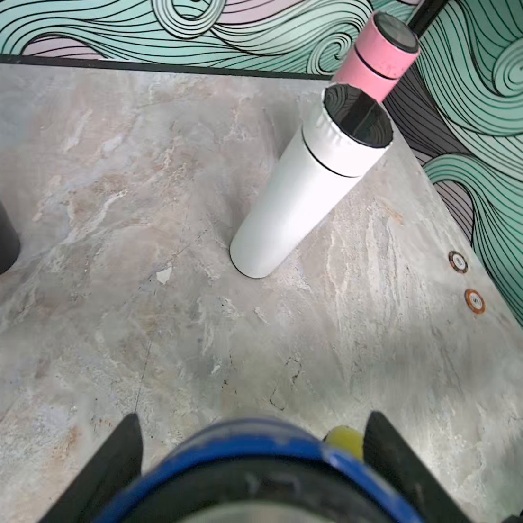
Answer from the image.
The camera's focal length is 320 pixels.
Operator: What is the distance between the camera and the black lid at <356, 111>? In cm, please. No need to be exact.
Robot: 23 cm
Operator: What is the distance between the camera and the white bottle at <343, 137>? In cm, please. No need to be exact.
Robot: 22 cm
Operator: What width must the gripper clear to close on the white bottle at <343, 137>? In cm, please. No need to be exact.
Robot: 6 cm
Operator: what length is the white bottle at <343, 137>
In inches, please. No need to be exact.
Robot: 9 in
